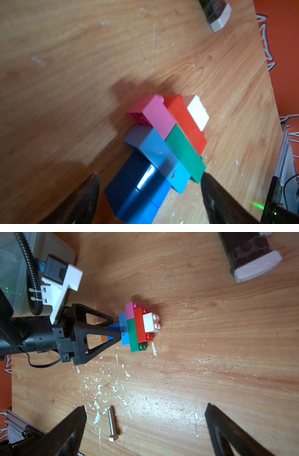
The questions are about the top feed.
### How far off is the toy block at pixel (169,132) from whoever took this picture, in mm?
Around 108 mm.

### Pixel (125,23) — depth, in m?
The camera is 0.12 m from pixel (125,23).

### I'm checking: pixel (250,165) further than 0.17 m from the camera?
yes

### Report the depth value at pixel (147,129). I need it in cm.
Pixel (147,129) sits about 10 cm away.

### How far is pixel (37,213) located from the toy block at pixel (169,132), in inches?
4 in

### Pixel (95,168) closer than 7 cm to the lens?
no

